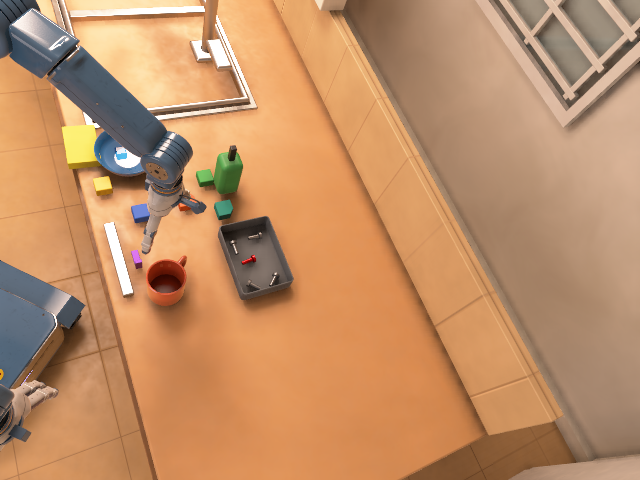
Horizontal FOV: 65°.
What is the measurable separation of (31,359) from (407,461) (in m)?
1.27

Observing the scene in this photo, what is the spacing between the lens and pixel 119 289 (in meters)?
1.19

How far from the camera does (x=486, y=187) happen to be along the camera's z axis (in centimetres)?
251.5

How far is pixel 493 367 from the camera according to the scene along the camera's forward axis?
1.19m

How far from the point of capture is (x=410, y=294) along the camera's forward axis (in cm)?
141.7

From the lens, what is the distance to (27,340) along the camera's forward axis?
1.68 meters

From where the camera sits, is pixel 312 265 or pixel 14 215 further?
pixel 14 215

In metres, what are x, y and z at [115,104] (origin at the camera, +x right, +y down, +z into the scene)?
(-0.327, -0.217, 0.798)

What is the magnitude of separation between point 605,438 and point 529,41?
1.76m

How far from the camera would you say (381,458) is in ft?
3.89

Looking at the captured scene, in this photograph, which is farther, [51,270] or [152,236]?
[51,270]

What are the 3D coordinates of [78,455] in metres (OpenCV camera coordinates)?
(-0.871, 0.777, 1.799)

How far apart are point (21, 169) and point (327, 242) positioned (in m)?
1.61

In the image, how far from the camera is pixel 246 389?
1170 mm

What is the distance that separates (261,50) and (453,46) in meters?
1.23

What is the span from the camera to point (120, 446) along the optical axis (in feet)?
6.07

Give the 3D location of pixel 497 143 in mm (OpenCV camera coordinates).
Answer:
(849, -461, 2387)

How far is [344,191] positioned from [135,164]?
0.60m

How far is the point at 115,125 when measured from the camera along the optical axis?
0.81m

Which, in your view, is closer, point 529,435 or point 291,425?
point 291,425

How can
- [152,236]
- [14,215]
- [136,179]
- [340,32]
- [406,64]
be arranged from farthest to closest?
[406,64]
[14,215]
[340,32]
[136,179]
[152,236]

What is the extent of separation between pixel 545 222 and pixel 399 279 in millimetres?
1148

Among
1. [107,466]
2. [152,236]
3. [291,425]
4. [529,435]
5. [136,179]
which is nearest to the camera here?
[152,236]
